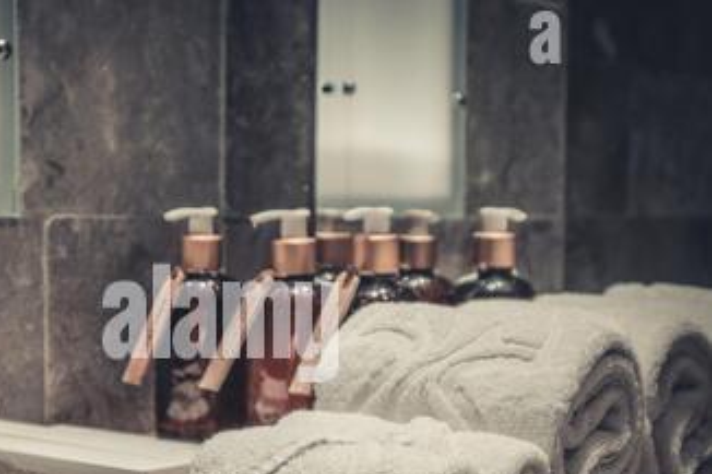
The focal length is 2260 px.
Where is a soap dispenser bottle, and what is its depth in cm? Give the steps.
Position in the image: (180, 363)
Opposite edges: (195, 440), (199, 208)
Span in the image = √((199 − 195)² + (440 − 208)²) = 232 px
Actual span ≈ 18.7 cm
Distance = focal length × actual span ÷ span in the image = 2260 × 18.7 ÷ 232 = 182.2 cm
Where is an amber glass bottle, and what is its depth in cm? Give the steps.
Position in the image: (282, 324)
Opposite edges: (269, 422), (300, 210)
Span in the image = √((300 − 269)² + (422 − 210)²) = 214 px
Actual span ≈ 16.8 cm
Distance = focal length × actual span ÷ span in the image = 2260 × 16.8 ÷ 214 = 177.4 cm
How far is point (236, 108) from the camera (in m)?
1.989
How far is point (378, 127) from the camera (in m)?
2.177
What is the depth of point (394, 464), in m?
1.479
